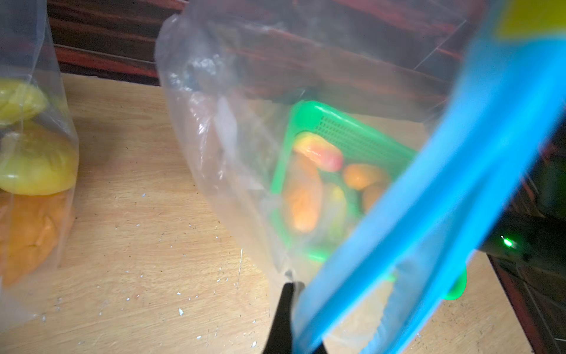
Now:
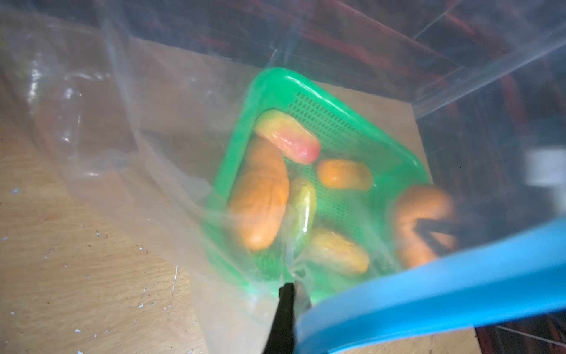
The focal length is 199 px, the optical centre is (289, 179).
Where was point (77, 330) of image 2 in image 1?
[178, 293]
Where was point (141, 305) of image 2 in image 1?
[218, 280]
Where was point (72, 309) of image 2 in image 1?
[175, 277]
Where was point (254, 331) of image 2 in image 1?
hidden
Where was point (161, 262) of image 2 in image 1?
[230, 248]
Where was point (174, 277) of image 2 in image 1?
[240, 261]
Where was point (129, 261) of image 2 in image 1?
[209, 246]
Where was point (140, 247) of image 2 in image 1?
[216, 236]
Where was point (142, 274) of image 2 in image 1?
[218, 256]
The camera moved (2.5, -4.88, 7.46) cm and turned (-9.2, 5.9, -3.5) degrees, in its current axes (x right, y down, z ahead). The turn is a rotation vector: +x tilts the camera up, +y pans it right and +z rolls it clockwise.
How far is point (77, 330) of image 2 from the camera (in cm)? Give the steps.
Match in image 1: (178, 293)
Lens distortion: small, but non-square pixels can throw off triangulation
Depth by eye: about 19.5 cm
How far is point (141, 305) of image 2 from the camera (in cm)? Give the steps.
Match in image 1: (218, 280)
Lens distortion: small, but non-square pixels can throw off triangulation
Depth by eye: about 22.2 cm
